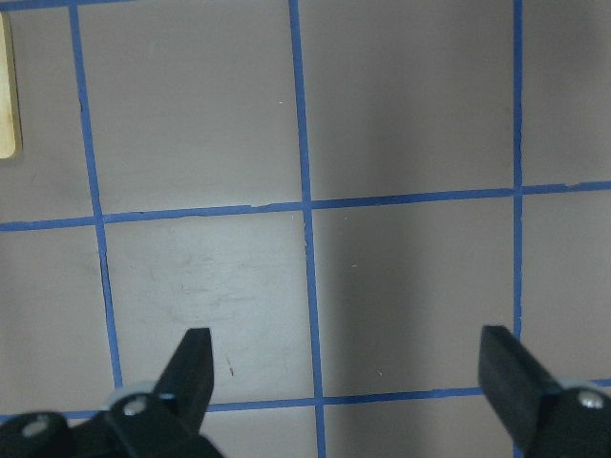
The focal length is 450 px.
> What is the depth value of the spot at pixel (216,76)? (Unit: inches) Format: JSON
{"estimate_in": 18.9}
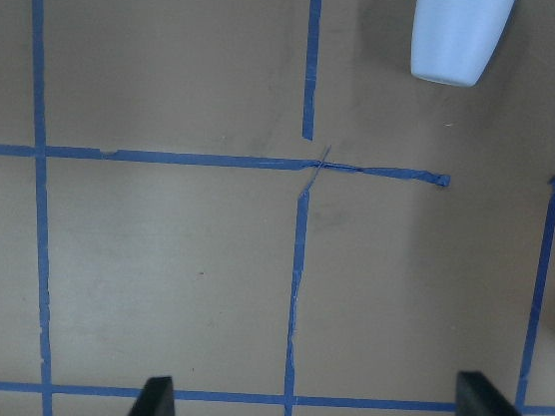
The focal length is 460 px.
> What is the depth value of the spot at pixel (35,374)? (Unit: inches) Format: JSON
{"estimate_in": 18.2}
